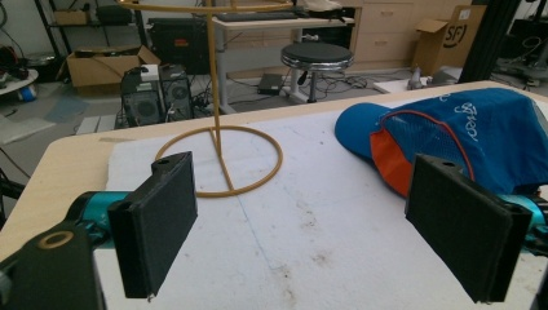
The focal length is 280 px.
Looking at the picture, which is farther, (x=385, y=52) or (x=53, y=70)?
(x=385, y=52)

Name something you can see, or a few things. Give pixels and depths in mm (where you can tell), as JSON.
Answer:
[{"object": "stand", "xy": [213, 78]}, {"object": "cap", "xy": [465, 129], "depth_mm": 263}]

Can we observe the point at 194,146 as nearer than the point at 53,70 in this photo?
Yes

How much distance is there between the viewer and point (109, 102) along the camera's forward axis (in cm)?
215.0

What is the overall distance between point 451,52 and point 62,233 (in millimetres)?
3336

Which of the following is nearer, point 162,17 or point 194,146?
point 194,146

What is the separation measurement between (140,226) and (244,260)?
0.185 m

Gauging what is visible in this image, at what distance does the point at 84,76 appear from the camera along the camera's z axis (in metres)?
2.139

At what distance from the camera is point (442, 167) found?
86 millimetres

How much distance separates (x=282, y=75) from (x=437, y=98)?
2.455 meters

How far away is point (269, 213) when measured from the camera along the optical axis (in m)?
0.282

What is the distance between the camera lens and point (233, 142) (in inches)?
15.63

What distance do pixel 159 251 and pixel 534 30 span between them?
4369mm

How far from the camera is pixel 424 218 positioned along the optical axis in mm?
93

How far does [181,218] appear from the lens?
0.290 ft

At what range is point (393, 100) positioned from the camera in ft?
1.836

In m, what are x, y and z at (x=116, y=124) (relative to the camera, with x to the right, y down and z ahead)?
(-0.866, -0.168, 1.537)

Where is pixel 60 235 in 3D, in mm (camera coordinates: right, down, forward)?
(-47, 18, 61)
